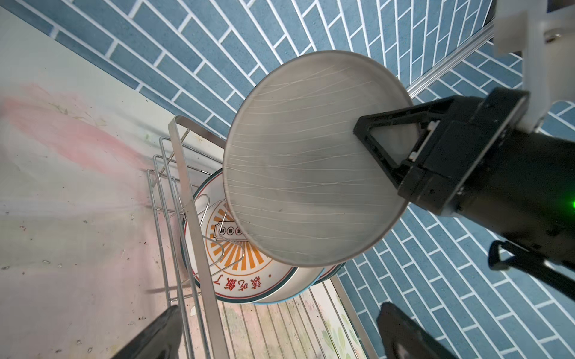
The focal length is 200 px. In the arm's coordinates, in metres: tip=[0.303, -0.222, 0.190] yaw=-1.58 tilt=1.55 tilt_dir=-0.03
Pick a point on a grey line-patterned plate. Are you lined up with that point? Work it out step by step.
Grey line-patterned plate: pixel (299, 173)
Spot straight below the gripper: below the image
Gap right in the image ≈ 0.013 m
Gap up in the image ≈ 0.148 m
Image right, in the arm's axes = (cos(yaw), sin(yaw)) = (cos(-1.58), sin(-1.58)) = (-0.009, -1.000)
Image up, in the arm's axes = (-sin(yaw), cos(yaw)) = (1.000, -0.009)
Move = gap right * image right + gap up * image up = 0.013 * (-0.009, -1.000) + 0.148 * (1.000, -0.009) = (0.148, -0.014) m
New position = tip + move = (0.303, -0.222) + (0.148, -0.014) = (0.451, -0.236) m
Length of the move = sqrt(0.148^2 + (-0.014)^2) = 0.149 m
Lined up (within 0.02 m)? 0.149 >= 0.02, so no
